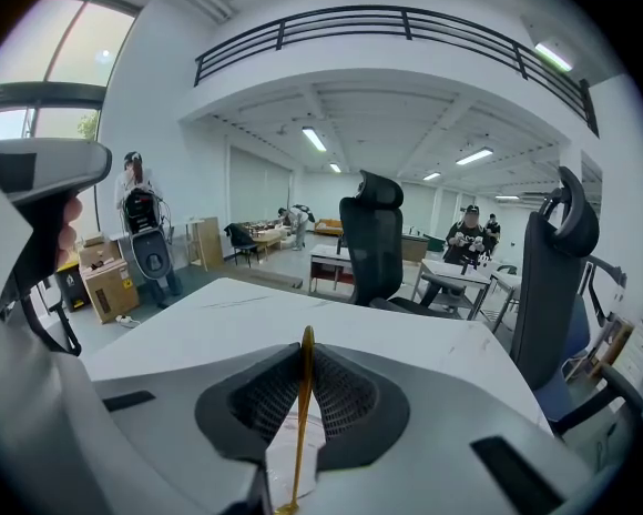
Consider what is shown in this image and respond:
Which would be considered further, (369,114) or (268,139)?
(268,139)

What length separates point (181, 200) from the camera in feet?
6.765

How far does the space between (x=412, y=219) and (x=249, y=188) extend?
5.461 m

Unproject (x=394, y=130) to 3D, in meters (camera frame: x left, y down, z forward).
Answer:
(-1.380, -2.361, 2.592)

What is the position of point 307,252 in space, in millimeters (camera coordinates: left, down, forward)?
(349, -129, 4200)

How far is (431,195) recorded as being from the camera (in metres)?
5.263

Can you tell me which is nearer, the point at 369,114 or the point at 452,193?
the point at 369,114

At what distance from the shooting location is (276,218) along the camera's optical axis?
17.491 ft

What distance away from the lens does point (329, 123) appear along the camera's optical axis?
2.617 meters

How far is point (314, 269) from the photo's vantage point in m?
1.901

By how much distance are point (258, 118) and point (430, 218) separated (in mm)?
6031

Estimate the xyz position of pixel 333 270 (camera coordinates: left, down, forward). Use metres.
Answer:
(-0.140, 0.151, 1.984)

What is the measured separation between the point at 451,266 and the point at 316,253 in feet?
5.107

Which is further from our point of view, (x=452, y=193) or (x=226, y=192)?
(x=452, y=193)

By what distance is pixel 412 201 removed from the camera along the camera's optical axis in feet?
18.150

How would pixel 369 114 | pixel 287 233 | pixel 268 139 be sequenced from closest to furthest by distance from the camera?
pixel 369 114
pixel 268 139
pixel 287 233

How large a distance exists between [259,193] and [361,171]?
4149 millimetres

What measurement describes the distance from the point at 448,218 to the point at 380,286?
21.226ft

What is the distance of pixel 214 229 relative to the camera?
2.766m

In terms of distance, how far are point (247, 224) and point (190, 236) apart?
171.0 centimetres

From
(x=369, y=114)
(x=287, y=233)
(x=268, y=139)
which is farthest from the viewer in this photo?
(x=287, y=233)

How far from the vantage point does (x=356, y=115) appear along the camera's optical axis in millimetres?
2303

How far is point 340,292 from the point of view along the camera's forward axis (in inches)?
89.06
